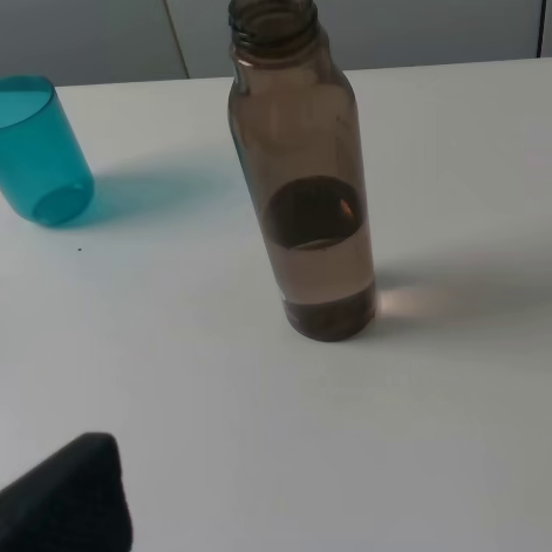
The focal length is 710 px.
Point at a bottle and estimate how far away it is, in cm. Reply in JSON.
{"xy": [292, 103], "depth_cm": 32.5}
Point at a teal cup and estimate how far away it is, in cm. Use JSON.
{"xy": [47, 188], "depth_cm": 51.7}
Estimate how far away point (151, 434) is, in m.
0.415
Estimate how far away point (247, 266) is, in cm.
49.9
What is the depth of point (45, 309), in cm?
48.2
